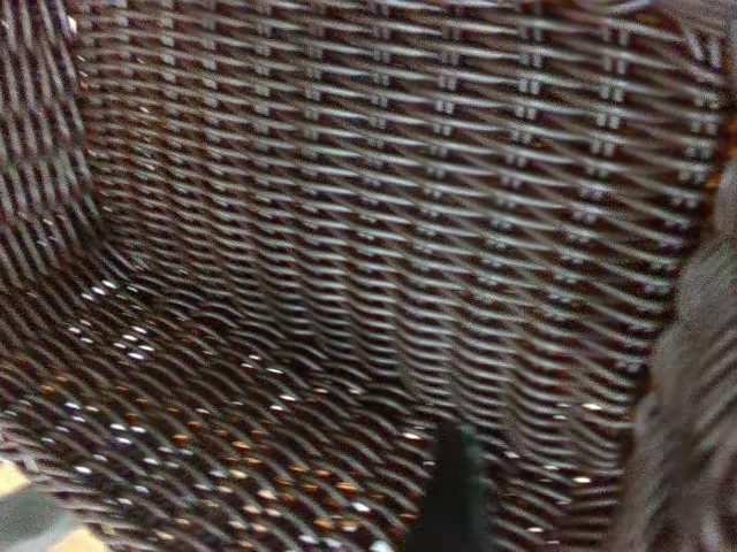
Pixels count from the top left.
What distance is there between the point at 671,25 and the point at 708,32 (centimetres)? 1.1 centimetres
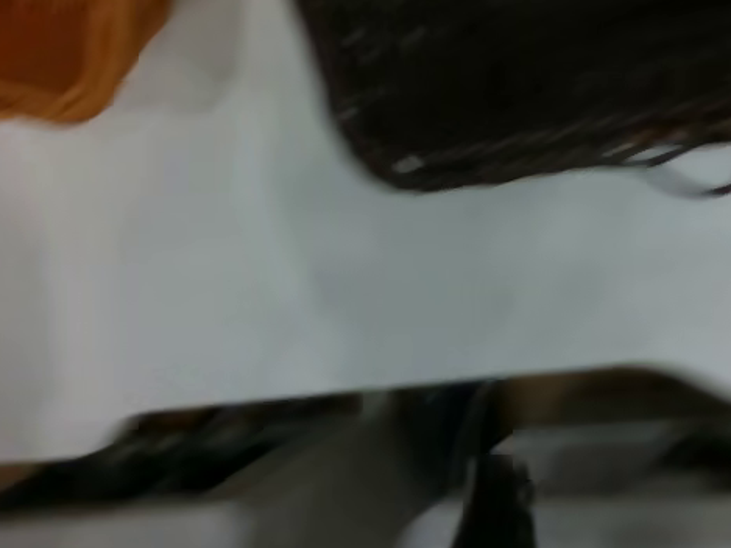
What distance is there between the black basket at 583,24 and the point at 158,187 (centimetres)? 26.2 centimetres
